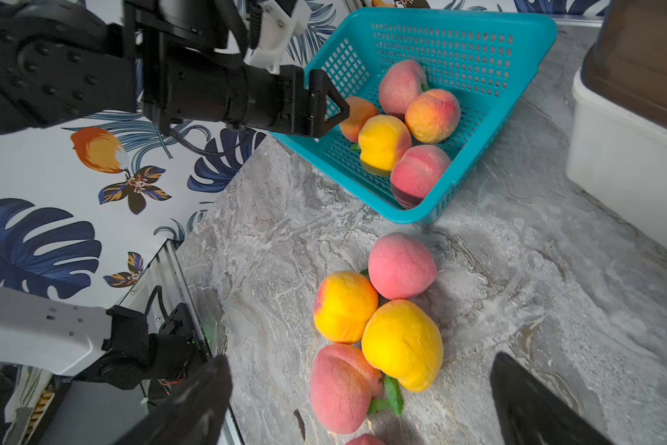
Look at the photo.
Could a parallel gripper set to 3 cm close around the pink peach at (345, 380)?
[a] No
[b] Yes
[a]
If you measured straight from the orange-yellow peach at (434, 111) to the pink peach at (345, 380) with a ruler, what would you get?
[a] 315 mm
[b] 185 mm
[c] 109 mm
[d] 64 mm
[a]
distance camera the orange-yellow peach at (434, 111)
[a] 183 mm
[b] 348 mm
[b]
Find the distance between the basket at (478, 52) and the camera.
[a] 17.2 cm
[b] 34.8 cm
[b]
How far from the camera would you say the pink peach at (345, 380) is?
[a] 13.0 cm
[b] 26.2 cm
[b]
